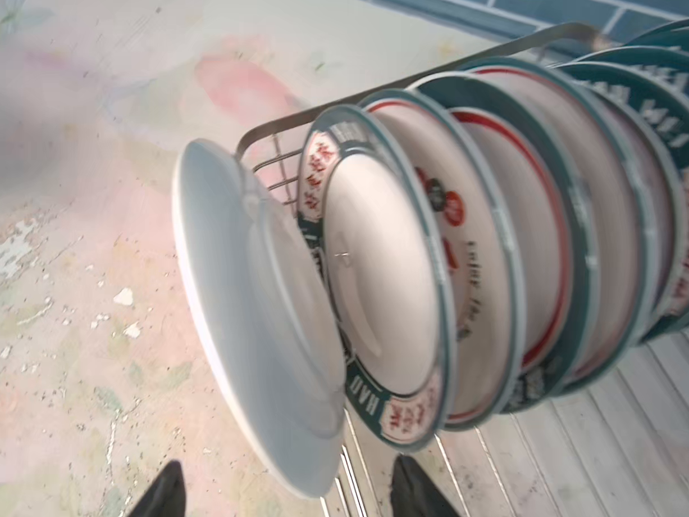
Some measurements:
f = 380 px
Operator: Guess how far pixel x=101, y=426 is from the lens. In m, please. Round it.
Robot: 0.31m
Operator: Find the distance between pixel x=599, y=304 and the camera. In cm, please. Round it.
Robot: 20cm
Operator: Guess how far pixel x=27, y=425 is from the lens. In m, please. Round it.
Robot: 0.31m
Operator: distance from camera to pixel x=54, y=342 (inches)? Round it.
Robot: 13in
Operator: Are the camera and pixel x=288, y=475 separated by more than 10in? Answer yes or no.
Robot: No
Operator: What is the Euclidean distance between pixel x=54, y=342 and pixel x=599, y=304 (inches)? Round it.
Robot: 17in
